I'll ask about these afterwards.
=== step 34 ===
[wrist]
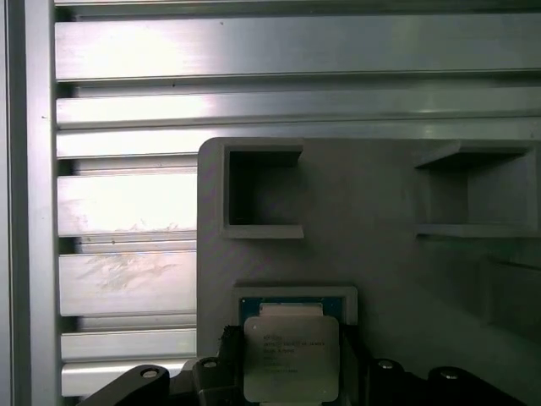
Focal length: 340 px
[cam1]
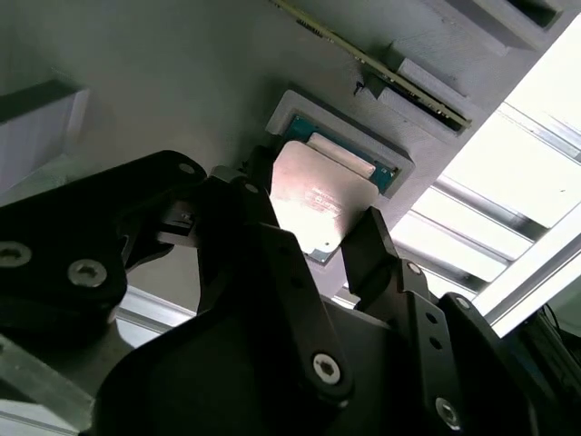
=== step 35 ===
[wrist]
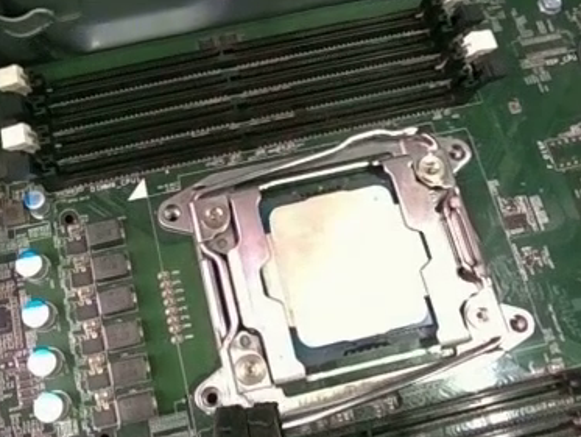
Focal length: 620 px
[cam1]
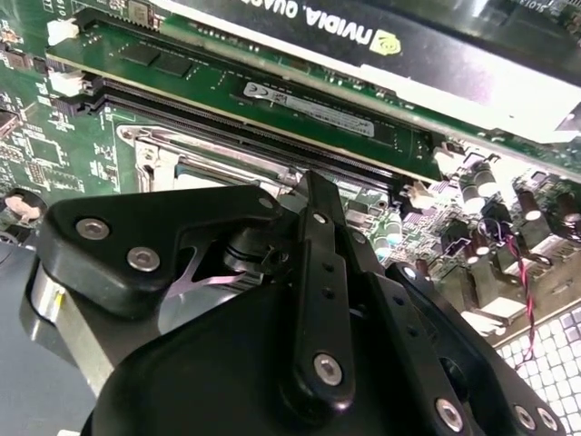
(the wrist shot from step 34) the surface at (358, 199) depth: 16.6 cm
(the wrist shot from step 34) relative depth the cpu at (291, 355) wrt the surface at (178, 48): -2.5 cm
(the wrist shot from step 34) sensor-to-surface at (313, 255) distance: 16.5 cm
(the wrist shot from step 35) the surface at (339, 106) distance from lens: 20.9 cm
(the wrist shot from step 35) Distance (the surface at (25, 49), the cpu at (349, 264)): 12.7 cm
